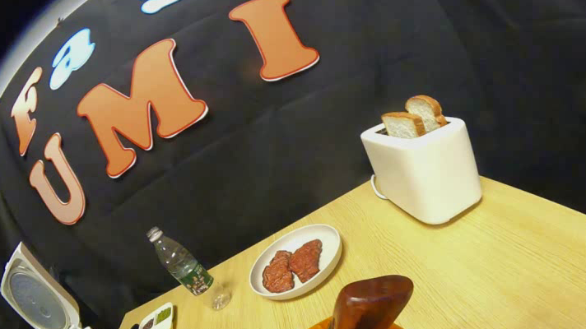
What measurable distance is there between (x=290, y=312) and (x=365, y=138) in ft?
1.179

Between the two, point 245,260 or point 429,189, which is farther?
point 245,260

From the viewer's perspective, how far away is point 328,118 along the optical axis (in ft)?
2.255

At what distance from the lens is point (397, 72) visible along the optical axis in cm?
67.0

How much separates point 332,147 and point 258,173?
0.212 m

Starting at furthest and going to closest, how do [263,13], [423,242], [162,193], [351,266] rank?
[162,193]
[263,13]
[351,266]
[423,242]

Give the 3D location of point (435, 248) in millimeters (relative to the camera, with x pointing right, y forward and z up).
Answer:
(199, 312, -132)

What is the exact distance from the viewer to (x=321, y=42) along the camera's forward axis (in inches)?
25.42

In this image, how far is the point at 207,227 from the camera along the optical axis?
0.722 meters

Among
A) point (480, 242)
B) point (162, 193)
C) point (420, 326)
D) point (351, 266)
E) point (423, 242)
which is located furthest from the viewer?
point (162, 193)

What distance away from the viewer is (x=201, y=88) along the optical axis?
64.6 cm

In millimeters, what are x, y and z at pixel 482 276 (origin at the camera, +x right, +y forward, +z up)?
(215, 217, -143)

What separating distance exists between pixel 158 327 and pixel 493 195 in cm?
80.1

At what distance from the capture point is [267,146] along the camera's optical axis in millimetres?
692

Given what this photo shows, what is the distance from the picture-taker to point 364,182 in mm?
727

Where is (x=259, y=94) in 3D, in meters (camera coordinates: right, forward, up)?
(-0.092, 0.664, 0.208)

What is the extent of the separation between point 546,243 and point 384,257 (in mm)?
242

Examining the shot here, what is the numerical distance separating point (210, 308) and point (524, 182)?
0.985 metres

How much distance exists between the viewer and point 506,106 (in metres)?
0.581

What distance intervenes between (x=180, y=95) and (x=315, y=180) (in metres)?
0.460

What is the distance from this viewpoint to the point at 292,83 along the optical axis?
66.5 cm

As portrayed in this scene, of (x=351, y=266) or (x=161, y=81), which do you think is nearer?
(x=351, y=266)

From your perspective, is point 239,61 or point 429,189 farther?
point 239,61
